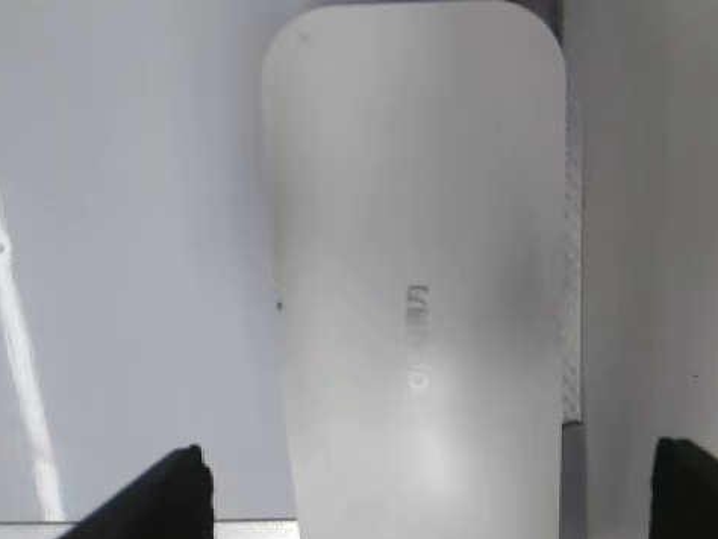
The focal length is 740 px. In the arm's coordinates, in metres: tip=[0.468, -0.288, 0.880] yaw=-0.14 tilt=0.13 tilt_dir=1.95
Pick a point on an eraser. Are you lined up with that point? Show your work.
Eraser: pixel (418, 288)
Spot straight below the gripper: (438, 382)
Offset right in the picture ≈ -0.005 m
Offset up in the picture ≈ 0.021 m
Picture right, in the arm's axes = (cos(yaw), sin(yaw)) = (cos(-0.14), sin(-0.14)) = (0.990, -0.140)
Picture up, in the arm's axes = (-sin(yaw), cos(yaw)) = (0.140, 0.990)
Move = offset right × picture right + offset up × picture up = -0.005 × (0.990, -0.140) + 0.021 × (0.140, 0.990) = (-0.002, 0.021) m
New position = tip + move = (0.468, -0.288) + (-0.002, 0.021) = (0.466, -0.267) m
Length of the move = √((-0.002)² + 0.021²) = 0.021 m
Lined up (within 0.02 m)? 0.021 ≥ 0.02, so no
